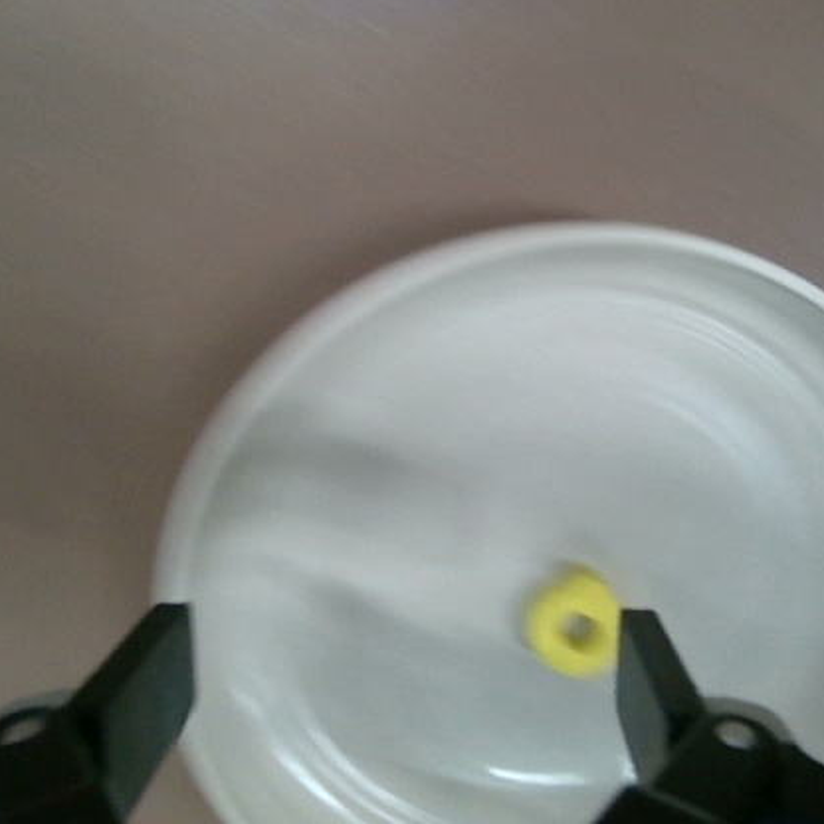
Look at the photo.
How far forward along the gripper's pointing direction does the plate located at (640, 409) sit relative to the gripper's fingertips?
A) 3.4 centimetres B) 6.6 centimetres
A
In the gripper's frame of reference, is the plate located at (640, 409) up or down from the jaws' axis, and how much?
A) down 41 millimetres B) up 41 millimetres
B
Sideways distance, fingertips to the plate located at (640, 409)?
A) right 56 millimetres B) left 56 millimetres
A
